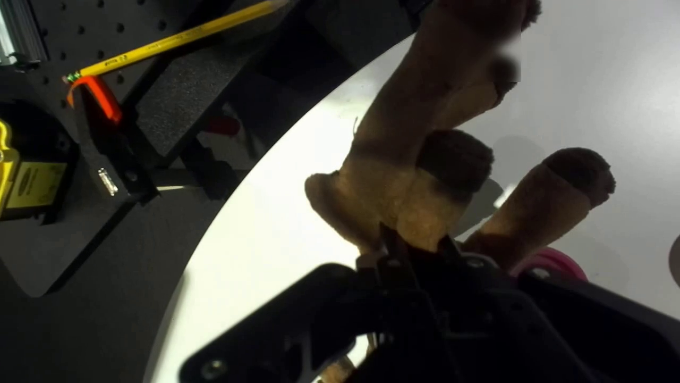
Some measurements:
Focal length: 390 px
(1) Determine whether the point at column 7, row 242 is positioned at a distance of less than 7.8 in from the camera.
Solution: Nope
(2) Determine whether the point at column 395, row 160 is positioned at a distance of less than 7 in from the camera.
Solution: Yep
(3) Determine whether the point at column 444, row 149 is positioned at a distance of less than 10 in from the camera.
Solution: Yep
